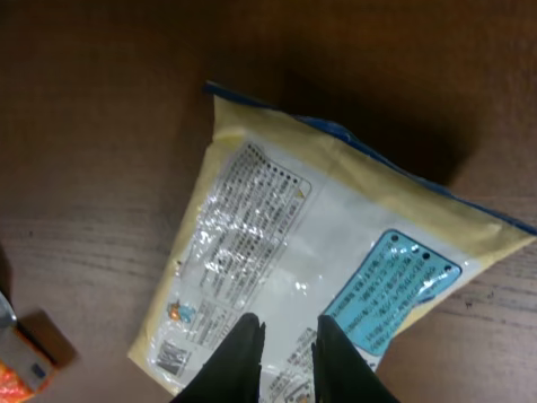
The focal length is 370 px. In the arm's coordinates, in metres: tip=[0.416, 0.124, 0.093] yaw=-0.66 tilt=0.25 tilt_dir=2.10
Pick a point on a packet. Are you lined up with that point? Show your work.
Packet: at (319, 234)
Spot straight below the gripper: (318, 242)
Error right in the image ≈ 0.001 m
Error up in the image ≈ 0.004 m
Image right, in the arm's axes = (cos(yaw), sin(yaw)) = (cos(-0.66), sin(-0.66)) = (0.790, -0.613)
Image up, in the arm's axes = (-sin(yaw), cos(yaw)) = (0.613, 0.790)
Move = error right × image right + error up × image up = 0.001 × (0.790, -0.613) + 0.004 × (0.613, 0.790) = (0.003, 0.003) m
New position = tip + move = (0.416, 0.124) + (0.003, 0.003) = (0.419, 0.127) m
Length of the move = √(0.003² + 0.003²) = 0.004 m
Lined up (within 0.02 m)? 0.004 < 0.02, so yes
